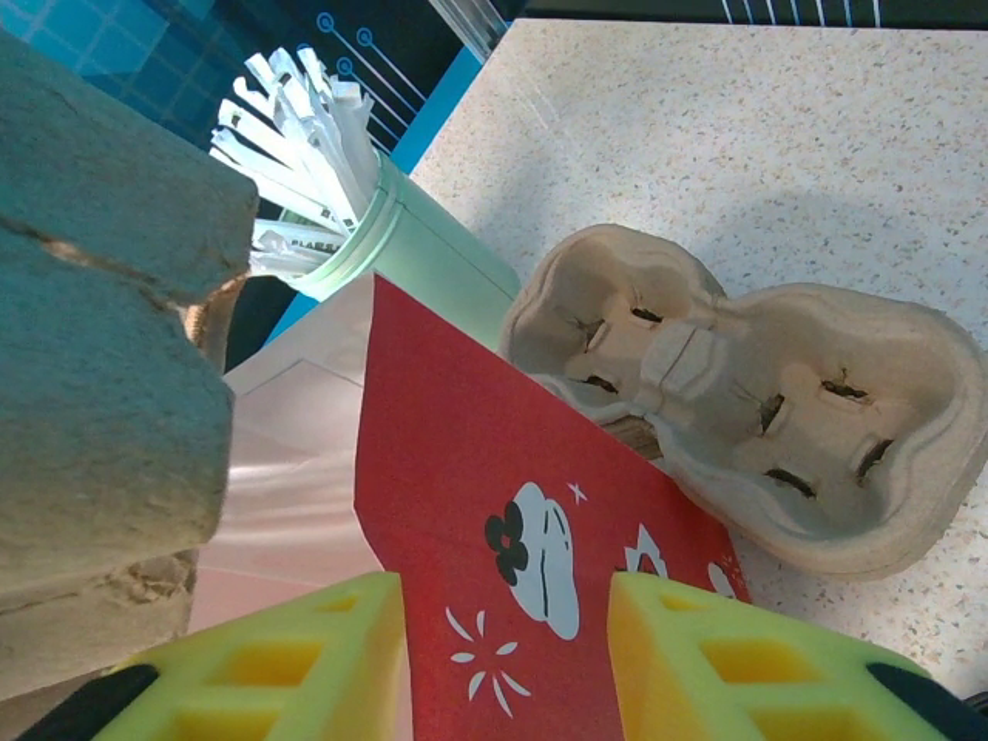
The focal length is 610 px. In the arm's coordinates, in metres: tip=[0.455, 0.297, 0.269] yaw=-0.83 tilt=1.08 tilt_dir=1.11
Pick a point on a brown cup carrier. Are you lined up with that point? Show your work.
Brown cup carrier: at (814, 412)
Where the gripper would land, going straight down: (809, 671)
Gap right in the picture ≈ 0.034 m
Gap up in the picture ≈ 0.100 m
Picture right, in the arm's axes = (cos(yaw), sin(yaw)) = (cos(-0.83), sin(-0.83)) = (0.675, -0.738)
Picture up, in the arm's axes = (-sin(yaw), cos(yaw)) = (0.738, 0.675)
Move = gap right × picture right + gap up × picture up = 0.034 × (0.675, -0.738) + 0.100 × (0.738, 0.675) = (0.097, 0.042) m
Goal = tip + move = (0.455, 0.297) + (0.097, 0.042) = (0.552, 0.339) m
Length of the move = √(0.097² + 0.042²) = 0.106 m
Lined up (within 0.02 m)? 0.106 ≥ 0.02, so no
